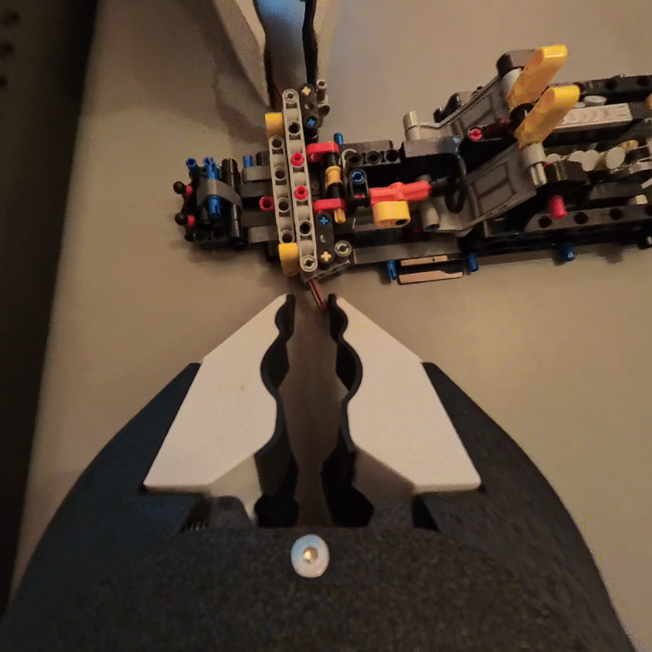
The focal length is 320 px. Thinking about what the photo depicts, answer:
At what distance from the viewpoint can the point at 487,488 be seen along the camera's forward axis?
0.063 m

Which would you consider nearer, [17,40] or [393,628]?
[393,628]

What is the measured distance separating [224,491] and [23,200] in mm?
176

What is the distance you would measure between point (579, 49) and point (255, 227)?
225 millimetres

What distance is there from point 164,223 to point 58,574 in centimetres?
15.5

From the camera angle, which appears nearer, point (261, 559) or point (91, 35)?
point (261, 559)

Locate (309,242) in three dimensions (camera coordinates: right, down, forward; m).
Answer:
(-0.007, -0.035, 0.138)

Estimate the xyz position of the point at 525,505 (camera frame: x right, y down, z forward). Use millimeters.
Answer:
(37, 33, 60)

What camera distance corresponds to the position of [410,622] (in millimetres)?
42

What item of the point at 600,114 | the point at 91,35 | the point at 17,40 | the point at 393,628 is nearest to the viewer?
the point at 393,628

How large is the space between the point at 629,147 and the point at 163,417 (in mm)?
213

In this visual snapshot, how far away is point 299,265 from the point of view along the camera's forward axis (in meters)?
0.145

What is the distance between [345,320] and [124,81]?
0.657ft

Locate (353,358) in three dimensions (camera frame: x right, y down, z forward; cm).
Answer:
(0.8, 1.0, 9.8)

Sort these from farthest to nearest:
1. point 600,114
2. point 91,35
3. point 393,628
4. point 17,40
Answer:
point 91,35 → point 17,40 → point 600,114 → point 393,628

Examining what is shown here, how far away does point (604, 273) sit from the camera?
167 mm

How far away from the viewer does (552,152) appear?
143 mm

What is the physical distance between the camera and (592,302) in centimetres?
16.2

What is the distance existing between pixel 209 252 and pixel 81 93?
0.127m

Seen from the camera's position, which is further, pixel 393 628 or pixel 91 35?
pixel 91 35

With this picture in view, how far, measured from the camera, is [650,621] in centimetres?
12.8

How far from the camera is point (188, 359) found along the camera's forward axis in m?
0.148

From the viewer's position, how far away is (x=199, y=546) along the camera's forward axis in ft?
0.161
